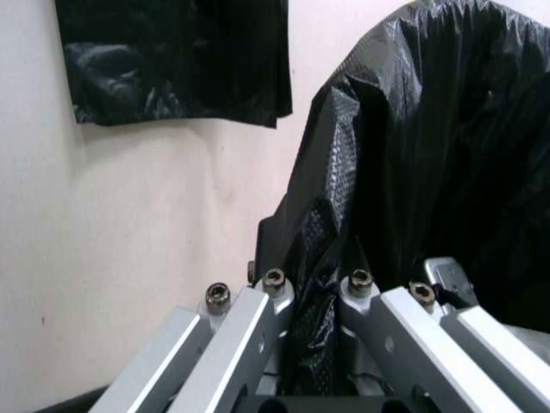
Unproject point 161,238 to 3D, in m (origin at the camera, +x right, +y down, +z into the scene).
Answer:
(-0.181, 0.038, 0.444)

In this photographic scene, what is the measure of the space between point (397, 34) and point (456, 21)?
0.033 m

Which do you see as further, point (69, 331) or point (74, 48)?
point (69, 331)

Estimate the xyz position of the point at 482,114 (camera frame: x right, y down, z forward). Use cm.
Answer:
(11.6, -3.9, 15.4)

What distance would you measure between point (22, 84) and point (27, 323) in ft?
0.805

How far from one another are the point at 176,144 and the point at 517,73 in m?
0.390

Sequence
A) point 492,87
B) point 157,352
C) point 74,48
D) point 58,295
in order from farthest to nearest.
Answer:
1. point 58,295
2. point 74,48
3. point 492,87
4. point 157,352

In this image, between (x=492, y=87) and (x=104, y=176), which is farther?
(x=104, y=176)

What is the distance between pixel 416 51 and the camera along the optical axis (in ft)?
0.438

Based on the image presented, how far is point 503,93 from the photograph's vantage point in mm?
149

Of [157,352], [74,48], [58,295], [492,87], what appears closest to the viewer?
[157,352]

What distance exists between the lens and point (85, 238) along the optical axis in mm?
396

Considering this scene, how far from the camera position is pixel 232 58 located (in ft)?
1.148

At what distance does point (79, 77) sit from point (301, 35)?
32.2 cm

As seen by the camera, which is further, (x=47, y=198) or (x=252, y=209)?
(x=252, y=209)

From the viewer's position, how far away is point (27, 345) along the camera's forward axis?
0.397m

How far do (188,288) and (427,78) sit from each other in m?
0.442

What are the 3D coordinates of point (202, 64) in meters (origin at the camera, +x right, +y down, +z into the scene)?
(-0.099, -0.147, 0.382)

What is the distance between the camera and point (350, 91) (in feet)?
0.414

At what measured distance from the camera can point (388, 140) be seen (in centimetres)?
13.0

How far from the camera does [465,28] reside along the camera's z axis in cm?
14.0

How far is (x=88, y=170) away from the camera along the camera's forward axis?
377 millimetres
